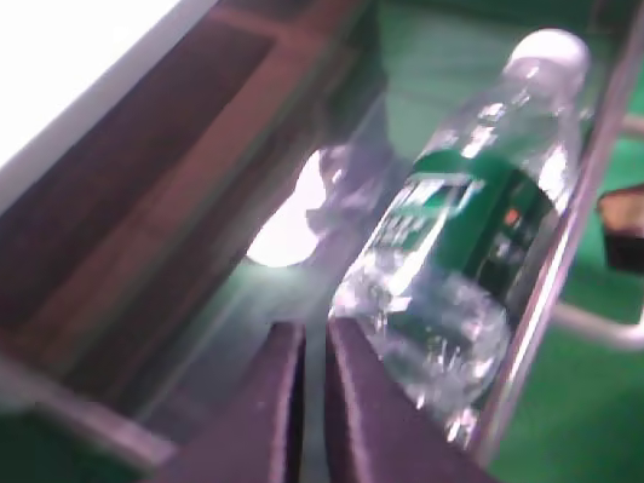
What's the difference between how far the spot at (41, 452) is and how far the spot at (383, 427) is from the camera? Report lengths in cm. Use a full sentence.
How much farther the spot at (41, 452) is than the spot at (383, 427) from the camera: 36.7 centimeters.

What's the difference between how far the spot at (617, 183) is and how far the spot at (378, 433) is from the camera? Report lengths in cm. Use a full sentence.
How much farther the spot at (617, 183) is than the spot at (378, 433) from the camera: 41.9 centimeters.

Distance from the spot at (584, 384) to the spot at (86, 469)? Report lengths in cm. Use a full sentence.
The Euclidean distance from the spot at (86, 469) to the spot at (584, 384) measures 35.6 centimeters.

What's the depth of the spot at (584, 384) in this frame? Report lengths in cm. Use a full sentence.
From where the picture was taken, the spot at (584, 384) is about 42.4 centimeters away.

Estimate, in the real 3D scene, the distance from the spot at (383, 427) to the spot at (41, 452). Report lengths in cm. Use a full sentence.
A straight line from the spot at (383, 427) to the spot at (41, 452) would be 44.5 centimeters long.

How far does the spot at (86, 469) lie from the point of view of this shot? Report lengths in cm. Use a full sentence.
Along the camera's viewing axis, the spot at (86, 469) is 43.8 centimeters out.

What's the range from the camera to the spot at (607, 463)? Report lengths in cm. Use a full sentence.
From where the picture was taken, the spot at (607, 463) is about 39.8 centimeters away.

